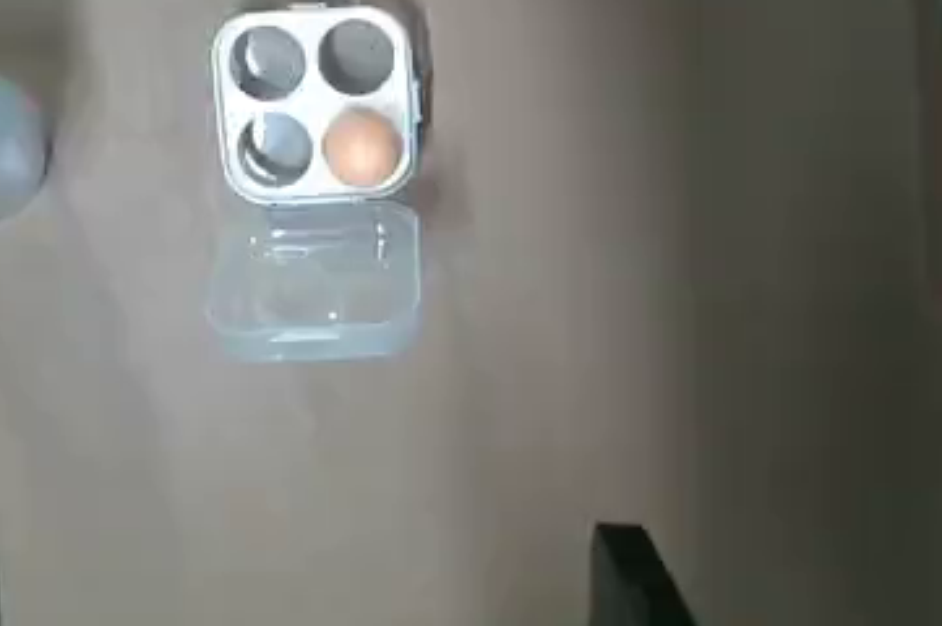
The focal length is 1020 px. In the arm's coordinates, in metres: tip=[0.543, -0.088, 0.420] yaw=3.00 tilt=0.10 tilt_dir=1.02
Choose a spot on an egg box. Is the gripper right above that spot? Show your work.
Egg box: pixel (317, 110)
Going straight down, the gripper lands at: (380, 147)
Gap right in the picture ≈ -0.034 m
Gap up in the picture ≈ 0.017 m
Picture right, in the arm's axes = (cos(yaw), sin(yaw)) = (cos(3.00), sin(3.00)) = (-0.990, 0.141)
Picture up, in the arm's axes = (-sin(yaw), cos(yaw)) = (-0.141, -0.990)
Move = gap right × picture right + gap up × picture up = -0.034 × (-0.990, 0.141) + 0.017 × (-0.141, -0.990) = (0.031, -0.022) m
Target = tip + move = (0.543, -0.088) + (0.031, -0.022) = (0.574, -0.110) m
Length of the move = √(0.031² + (-0.022)²) = 0.038 m
Lined up (within 0.02 m)? 0.038 ≥ 0.02, so no
